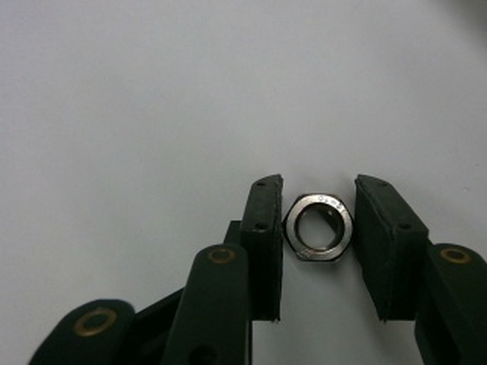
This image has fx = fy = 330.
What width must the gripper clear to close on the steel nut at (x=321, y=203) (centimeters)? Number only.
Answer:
1.7
